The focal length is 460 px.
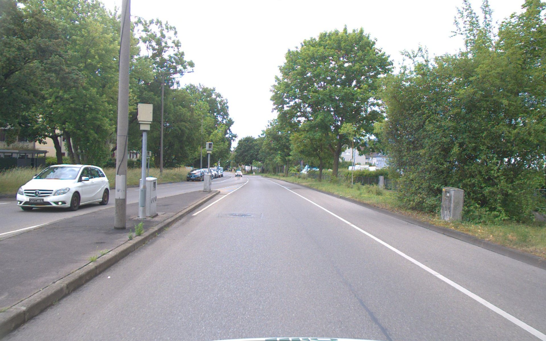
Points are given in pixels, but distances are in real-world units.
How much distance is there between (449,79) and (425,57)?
101cm

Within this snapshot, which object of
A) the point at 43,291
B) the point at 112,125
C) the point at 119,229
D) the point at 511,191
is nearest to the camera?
the point at 43,291

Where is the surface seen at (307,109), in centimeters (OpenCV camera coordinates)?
(317, -587, 4876)

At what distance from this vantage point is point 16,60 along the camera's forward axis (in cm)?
2176

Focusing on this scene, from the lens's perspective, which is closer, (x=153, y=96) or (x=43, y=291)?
(x=43, y=291)

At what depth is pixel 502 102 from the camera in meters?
12.8

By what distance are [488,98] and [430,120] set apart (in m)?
2.18

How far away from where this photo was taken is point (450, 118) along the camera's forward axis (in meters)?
13.6

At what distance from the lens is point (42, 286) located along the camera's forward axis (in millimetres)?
5317

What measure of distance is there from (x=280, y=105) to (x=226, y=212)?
30.4m

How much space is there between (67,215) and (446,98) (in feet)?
39.2

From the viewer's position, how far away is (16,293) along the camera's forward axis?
504cm

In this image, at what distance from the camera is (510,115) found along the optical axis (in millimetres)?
13562

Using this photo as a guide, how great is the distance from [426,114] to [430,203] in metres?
2.66

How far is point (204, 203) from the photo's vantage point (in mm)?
19384

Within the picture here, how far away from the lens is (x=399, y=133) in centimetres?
1713

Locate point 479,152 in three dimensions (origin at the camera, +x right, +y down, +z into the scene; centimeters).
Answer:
(583, -42, 1326)

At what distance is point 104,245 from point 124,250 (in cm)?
51

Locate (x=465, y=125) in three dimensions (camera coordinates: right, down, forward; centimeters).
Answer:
(546, -118, 1335)

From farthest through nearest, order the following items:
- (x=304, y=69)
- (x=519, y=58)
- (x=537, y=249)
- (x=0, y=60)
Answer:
(x=304, y=69) → (x=0, y=60) → (x=519, y=58) → (x=537, y=249)

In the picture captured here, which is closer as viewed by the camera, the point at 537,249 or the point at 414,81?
the point at 537,249

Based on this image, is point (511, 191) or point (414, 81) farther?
point (414, 81)

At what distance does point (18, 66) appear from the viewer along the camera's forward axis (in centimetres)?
2403
